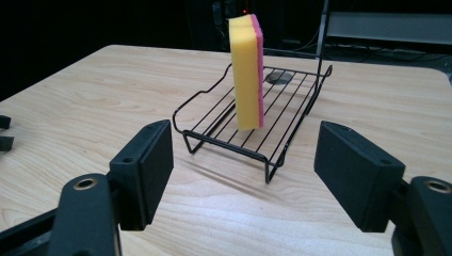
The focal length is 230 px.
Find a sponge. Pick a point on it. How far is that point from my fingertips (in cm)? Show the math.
Where the fingertips would meet: pixel (243, 141), depth ≈ 11.2 cm
Sponge: pixel (245, 68), depth ≈ 22.2 cm
Ahead = object depth - fingertip depth = 22.2 - 11.2 = 11.0 cm
Right of the fingertips ≈ 1.0 cm
Down from the fingertips ≈ -6.3 cm
Straight-line distance = √(ahead² + right² + down²) = √(11.0² + 1.0² + (-6.3)²) = 12.7 cm
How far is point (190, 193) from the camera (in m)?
0.260
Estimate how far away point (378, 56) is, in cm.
167.6
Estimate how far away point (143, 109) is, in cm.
40.5
